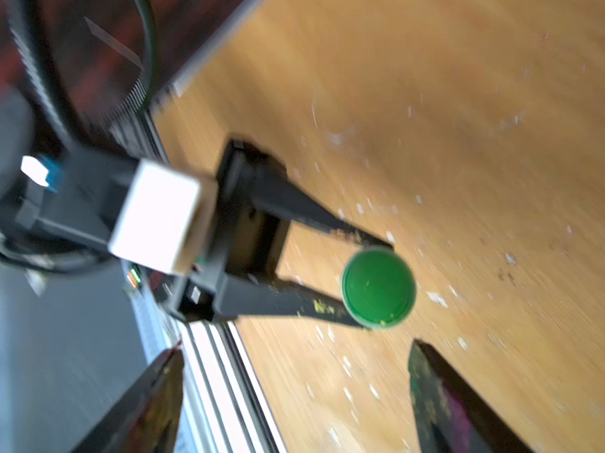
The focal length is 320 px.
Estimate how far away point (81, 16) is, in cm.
55.6
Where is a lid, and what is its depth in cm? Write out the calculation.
Position in the image: (377, 287)
Endpoints: (341, 288), (416, 288)
Apparent span = 416 - 341 = 75 px
Physical span ≈ 3.2 cm
Depth = focal length · physical span / apparent span = 320 · 3.2 / 75 = 13.7 cm
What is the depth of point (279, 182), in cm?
17.8
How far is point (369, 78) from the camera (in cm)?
45.2
